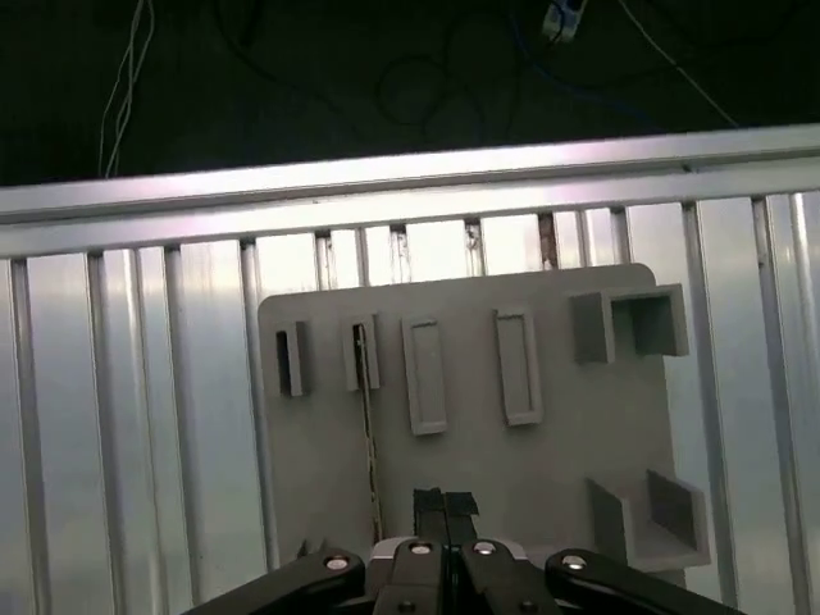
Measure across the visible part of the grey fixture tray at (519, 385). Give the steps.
Real span ≈ 20.5 cm
Edge pixels: (272, 449), (666, 415)
Span in the image = √((666 − 272)² + (449 − 415)²) = 395 px
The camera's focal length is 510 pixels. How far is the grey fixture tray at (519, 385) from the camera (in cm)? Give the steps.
Depth = focal length × real span ÷ span in the image = 510 × 20.5 ÷ 395 = 26.5 cm
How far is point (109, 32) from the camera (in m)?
1.11
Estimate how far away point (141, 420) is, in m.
0.26
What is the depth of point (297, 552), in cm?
25.2
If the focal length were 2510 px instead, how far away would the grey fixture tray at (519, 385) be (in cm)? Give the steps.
Depth = focal length × real span ÷ span in the image = 2510 × 20.5 ÷ 395 = 130.3 cm
